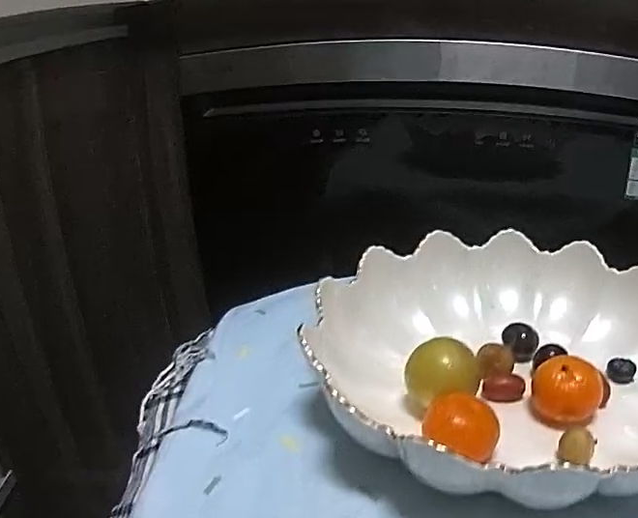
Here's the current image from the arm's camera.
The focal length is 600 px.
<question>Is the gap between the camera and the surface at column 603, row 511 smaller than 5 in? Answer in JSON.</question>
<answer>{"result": false}</answer>
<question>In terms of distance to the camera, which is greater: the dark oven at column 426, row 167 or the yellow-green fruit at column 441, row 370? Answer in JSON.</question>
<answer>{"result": "dark oven"}</answer>
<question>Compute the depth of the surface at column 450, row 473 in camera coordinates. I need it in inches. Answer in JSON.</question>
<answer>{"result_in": 10.0}</answer>
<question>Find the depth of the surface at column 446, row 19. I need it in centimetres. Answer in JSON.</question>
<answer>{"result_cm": 60.8}</answer>
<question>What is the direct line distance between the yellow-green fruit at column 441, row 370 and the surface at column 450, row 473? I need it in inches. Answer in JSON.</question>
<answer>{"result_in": 3.7}</answer>
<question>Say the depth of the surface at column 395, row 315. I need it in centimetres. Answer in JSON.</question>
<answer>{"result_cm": 43.6}</answer>
